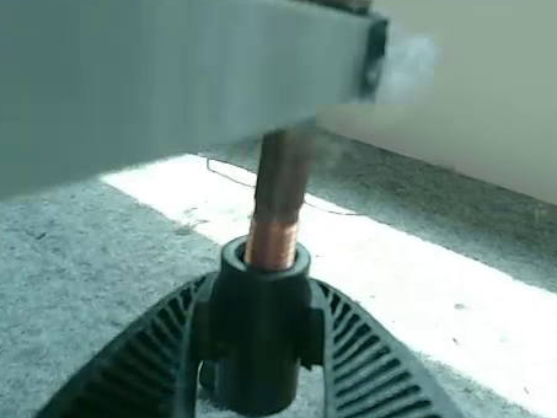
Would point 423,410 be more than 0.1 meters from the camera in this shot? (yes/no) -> No.
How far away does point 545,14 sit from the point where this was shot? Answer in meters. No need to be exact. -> About 0.40 meters.
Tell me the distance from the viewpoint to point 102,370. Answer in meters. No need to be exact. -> About 0.09 meters.
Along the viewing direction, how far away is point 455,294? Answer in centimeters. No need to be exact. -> About 35 centimeters.
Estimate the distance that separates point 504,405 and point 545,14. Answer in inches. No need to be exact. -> About 11 inches.
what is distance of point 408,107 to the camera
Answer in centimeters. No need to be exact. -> About 50 centimeters.
